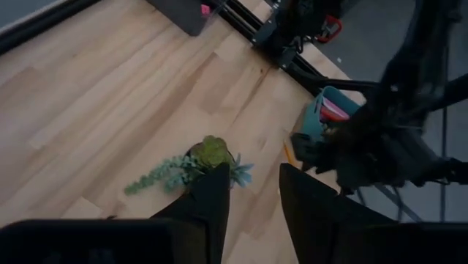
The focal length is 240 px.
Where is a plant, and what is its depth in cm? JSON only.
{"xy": [178, 169], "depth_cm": 41.2}
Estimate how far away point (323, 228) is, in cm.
6.4
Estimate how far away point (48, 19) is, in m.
0.437
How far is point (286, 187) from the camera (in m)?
0.095
